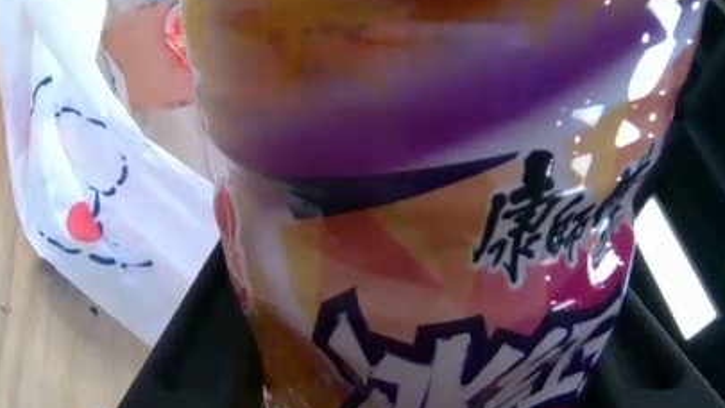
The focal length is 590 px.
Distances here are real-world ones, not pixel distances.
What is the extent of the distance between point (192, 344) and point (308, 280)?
0.092 ft

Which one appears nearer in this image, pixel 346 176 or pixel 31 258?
pixel 346 176

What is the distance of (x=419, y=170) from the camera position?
0.203ft

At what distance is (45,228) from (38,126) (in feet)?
0.12

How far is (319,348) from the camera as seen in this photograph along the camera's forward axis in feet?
0.24

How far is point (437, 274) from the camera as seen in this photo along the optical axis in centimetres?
6.7

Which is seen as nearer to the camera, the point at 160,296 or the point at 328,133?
the point at 328,133

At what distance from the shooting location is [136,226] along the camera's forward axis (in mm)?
206

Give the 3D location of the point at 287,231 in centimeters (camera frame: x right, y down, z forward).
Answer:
(-0.9, 0.3, 6.9)

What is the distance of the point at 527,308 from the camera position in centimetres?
7.0

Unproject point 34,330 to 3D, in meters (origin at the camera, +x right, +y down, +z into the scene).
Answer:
(-0.113, 0.044, 0.198)

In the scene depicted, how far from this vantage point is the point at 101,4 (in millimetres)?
255

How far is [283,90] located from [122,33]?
1.055ft

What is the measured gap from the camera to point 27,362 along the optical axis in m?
0.19

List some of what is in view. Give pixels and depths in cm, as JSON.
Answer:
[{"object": "bottle", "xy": [466, 222], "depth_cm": 6.4}]

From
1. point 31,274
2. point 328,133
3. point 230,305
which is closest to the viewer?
point 328,133

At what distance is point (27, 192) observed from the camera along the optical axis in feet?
0.66
